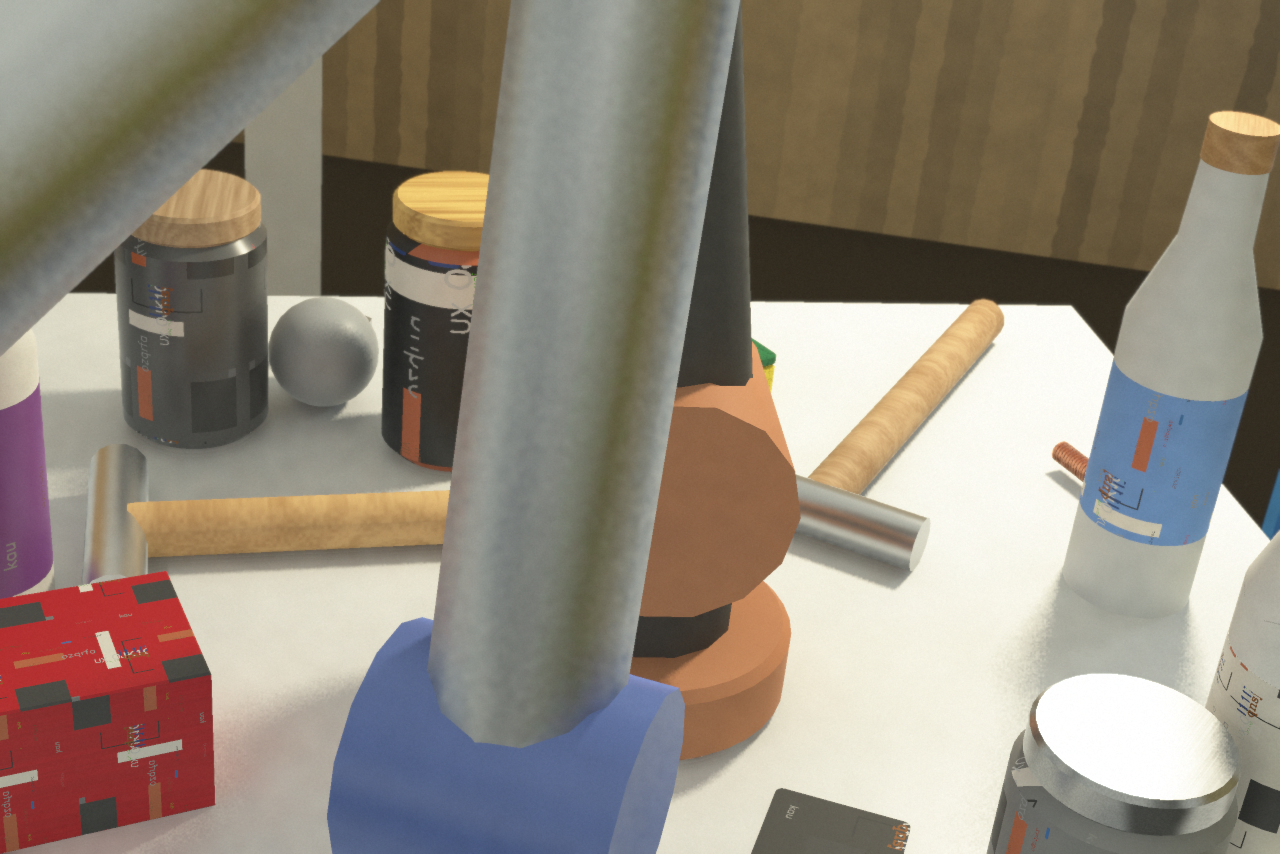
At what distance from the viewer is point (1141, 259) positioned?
3.142 meters

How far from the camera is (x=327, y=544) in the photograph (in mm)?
822

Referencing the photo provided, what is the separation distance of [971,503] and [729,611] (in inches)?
9.05

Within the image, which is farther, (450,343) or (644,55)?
(450,343)

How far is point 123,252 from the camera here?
85.6cm

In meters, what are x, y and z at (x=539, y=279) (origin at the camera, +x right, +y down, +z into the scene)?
(-0.026, -0.039, 0.478)

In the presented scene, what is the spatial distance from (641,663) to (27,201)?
1.327 feet

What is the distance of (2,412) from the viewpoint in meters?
0.715

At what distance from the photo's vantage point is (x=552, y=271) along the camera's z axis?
47.7cm

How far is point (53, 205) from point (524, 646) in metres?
0.199

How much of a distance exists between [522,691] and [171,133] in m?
0.203

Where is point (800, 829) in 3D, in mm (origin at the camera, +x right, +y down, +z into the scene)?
(61, 154, 693)

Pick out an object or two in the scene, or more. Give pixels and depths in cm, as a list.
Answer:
- ball (323, 351): 91.6 cm
- jar (195, 316): 86.1 cm

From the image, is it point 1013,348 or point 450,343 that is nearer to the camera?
point 450,343

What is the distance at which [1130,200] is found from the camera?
3096mm

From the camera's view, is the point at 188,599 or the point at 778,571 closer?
the point at 188,599

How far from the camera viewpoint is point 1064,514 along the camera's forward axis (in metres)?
0.923

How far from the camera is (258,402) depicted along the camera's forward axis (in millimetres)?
908
